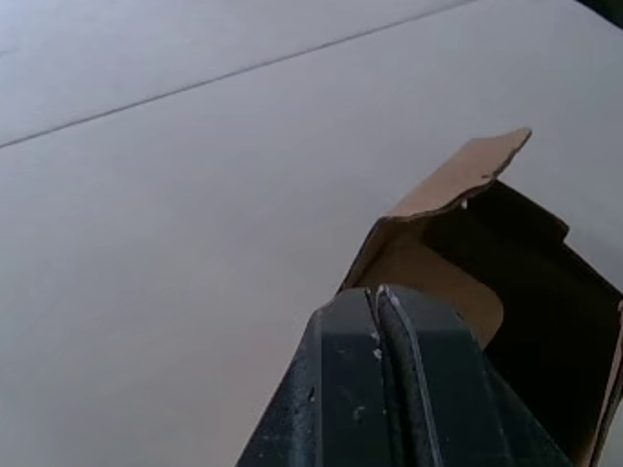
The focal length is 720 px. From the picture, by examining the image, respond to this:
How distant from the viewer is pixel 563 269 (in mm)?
204

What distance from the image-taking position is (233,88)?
0.355 m

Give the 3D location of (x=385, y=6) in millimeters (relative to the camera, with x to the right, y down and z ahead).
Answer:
(50, -153, 487)

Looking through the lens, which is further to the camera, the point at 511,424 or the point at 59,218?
the point at 59,218

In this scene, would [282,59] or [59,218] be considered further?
[282,59]

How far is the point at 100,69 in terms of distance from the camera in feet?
1.087

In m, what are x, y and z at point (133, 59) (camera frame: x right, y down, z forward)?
(-0.086, -0.084, 0.346)

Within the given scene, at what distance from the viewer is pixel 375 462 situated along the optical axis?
2.41 inches

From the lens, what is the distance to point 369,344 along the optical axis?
2.94 inches

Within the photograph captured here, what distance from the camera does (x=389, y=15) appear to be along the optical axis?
47.9 cm

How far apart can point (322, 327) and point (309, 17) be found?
0.389 m

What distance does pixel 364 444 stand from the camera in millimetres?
63

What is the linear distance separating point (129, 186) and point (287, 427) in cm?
22.7

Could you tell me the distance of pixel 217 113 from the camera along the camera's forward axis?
335mm

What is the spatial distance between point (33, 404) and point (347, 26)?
0.319m

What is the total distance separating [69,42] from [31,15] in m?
0.026

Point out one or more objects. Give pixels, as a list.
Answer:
- open box [525, 295]
